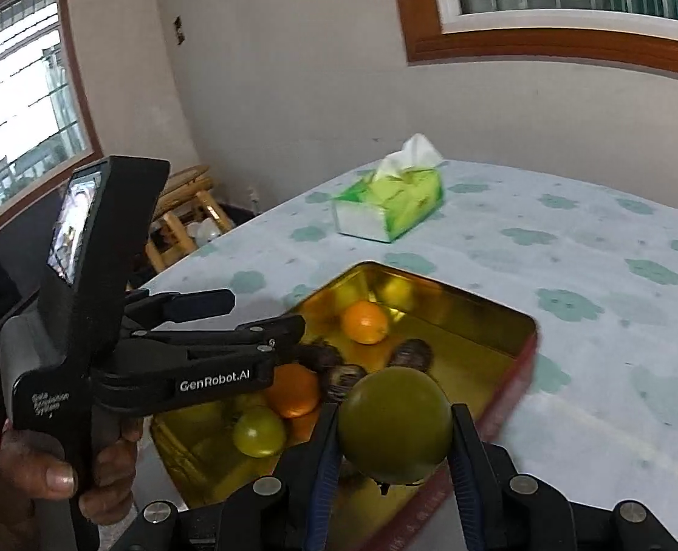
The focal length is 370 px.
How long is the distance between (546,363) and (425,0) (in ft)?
3.269

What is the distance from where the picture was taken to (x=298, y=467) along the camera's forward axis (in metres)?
0.083

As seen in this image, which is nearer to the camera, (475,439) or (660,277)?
(475,439)

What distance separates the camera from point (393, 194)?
1.519 ft

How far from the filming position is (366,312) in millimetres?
305

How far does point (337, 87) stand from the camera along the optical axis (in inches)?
46.55

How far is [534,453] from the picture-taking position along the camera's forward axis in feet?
0.624

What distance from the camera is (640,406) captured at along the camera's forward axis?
186 mm

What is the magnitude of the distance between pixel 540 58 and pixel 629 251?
550 millimetres

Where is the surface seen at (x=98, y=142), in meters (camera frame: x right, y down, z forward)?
(-1.760, -0.995, 2.182)

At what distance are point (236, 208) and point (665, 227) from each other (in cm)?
242.0

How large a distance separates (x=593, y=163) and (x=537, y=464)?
28.57 inches

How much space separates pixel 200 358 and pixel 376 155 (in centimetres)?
114.4

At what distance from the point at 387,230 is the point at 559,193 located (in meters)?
0.286

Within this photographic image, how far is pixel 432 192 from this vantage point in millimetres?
493

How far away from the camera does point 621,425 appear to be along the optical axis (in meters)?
0.181

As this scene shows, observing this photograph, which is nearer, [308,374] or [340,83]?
[308,374]

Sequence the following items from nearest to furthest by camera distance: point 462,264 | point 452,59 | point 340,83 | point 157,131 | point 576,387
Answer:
1. point 576,387
2. point 462,264
3. point 452,59
4. point 340,83
5. point 157,131

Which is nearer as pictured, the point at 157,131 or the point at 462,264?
the point at 462,264

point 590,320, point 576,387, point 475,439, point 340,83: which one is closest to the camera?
point 475,439

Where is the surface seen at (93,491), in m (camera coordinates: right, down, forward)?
(-0.131, 0.101, 0.136)

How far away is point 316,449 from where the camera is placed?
0.287 feet

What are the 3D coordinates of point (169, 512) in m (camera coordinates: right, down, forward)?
(-0.039, 0.049, 0.063)
